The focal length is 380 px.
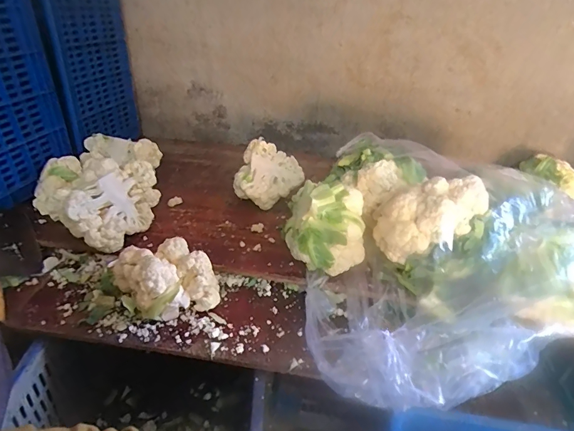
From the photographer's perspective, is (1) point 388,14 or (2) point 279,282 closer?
(2) point 279,282

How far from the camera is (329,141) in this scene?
1156mm

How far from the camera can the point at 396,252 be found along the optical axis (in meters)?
0.635

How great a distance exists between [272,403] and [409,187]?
0.528 metres

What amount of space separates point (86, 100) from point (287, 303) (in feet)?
2.634

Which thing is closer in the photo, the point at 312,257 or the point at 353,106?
the point at 312,257

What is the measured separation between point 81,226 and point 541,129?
3.913 ft

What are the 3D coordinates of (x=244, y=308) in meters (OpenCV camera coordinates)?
(-0.071, 0.157, 0.632)

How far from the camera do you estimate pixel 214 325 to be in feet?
1.958

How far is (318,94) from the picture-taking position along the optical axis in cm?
110.0

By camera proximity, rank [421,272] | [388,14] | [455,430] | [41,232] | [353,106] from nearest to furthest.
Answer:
[455,430] < [421,272] < [41,232] < [388,14] < [353,106]

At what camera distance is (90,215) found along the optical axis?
26.78 inches

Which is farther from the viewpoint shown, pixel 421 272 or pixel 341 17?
pixel 341 17

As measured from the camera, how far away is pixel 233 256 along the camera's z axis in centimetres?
70.3

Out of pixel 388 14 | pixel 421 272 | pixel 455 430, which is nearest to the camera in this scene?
pixel 455 430

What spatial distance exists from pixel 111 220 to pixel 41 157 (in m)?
0.356

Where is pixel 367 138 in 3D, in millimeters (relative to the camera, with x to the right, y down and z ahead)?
(160, -154, 746)

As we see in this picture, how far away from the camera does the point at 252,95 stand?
45.46 inches

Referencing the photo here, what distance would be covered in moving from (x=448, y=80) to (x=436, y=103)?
0.068m

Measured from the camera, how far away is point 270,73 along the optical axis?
1.093 meters

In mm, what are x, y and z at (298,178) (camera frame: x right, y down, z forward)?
(28, -89, 897)

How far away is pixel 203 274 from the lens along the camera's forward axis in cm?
58.7

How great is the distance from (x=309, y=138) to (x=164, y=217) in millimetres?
549
